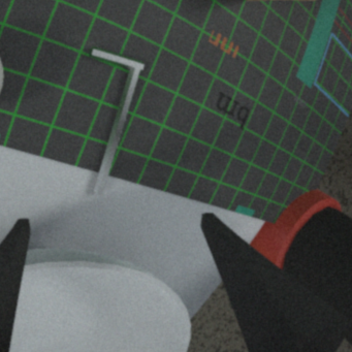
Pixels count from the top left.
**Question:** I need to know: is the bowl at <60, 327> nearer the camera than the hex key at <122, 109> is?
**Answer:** no

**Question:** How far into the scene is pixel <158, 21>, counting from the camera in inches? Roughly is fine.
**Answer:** about 6in

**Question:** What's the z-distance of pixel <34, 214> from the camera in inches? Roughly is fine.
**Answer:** about 7in

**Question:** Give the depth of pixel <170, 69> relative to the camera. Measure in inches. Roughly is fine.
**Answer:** about 7in

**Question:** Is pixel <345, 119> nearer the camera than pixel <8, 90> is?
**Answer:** no

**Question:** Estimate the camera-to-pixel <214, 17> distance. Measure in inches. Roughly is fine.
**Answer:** about 7in

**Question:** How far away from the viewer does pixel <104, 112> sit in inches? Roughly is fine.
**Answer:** about 7in

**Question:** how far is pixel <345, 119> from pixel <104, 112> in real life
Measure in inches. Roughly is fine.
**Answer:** about 9in

